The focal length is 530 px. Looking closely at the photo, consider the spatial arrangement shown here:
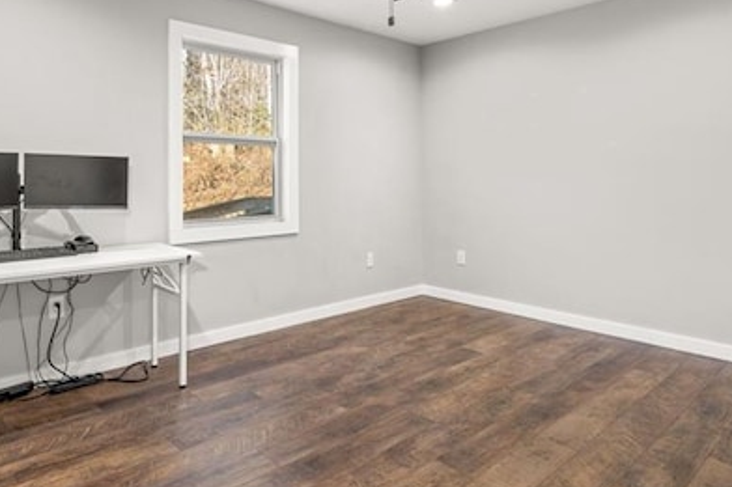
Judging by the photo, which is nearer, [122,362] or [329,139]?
[122,362]

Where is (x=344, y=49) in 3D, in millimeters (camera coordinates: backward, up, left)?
(-4518, 1715, 200)

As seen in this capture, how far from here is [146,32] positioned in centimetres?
322

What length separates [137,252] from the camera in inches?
115

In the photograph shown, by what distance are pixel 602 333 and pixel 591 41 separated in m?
2.22

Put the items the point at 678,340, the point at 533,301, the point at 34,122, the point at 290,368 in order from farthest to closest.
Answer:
1. the point at 533,301
2. the point at 678,340
3. the point at 290,368
4. the point at 34,122

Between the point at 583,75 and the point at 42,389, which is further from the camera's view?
the point at 583,75

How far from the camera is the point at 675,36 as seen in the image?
12.2 feet

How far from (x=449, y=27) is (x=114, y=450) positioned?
4.08 meters

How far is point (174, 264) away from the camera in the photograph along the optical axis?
3.16m

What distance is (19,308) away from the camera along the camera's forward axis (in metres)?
2.84

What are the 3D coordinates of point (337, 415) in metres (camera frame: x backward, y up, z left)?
(-2.73, -0.84, 0.16)

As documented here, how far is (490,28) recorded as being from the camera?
469 centimetres

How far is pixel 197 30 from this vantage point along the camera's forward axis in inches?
136

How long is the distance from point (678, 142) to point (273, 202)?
2949 mm

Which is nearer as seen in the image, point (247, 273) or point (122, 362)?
point (122, 362)

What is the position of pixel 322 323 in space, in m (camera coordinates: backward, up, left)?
(-4.34, -0.63, 0.37)

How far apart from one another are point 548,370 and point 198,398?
209 centimetres

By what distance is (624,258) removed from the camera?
13.6 feet

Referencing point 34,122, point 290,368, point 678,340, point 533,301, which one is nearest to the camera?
point 34,122

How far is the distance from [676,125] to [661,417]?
79.4 inches

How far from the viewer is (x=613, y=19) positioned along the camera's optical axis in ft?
13.1

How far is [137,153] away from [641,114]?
353 cm
